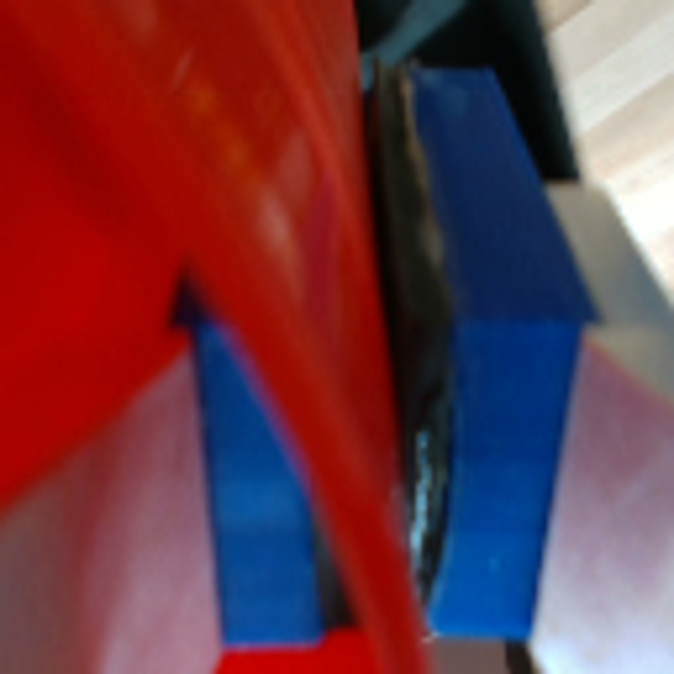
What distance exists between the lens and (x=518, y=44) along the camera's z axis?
1.445 feet

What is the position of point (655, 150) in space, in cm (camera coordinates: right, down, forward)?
(23.9, -10.4, 49.3)

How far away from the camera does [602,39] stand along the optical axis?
1.459ft

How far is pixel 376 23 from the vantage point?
1.422ft

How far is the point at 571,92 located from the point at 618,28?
4.2 centimetres

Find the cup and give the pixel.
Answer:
(160,239)

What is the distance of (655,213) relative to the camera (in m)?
0.524

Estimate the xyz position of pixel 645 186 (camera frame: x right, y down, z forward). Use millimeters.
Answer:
(239, -87, 511)

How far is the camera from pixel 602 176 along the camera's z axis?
506 millimetres

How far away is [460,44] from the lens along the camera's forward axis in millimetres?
442

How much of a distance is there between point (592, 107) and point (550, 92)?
41 millimetres

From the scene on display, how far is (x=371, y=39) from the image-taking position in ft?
1.439

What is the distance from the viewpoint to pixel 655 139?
48.8cm
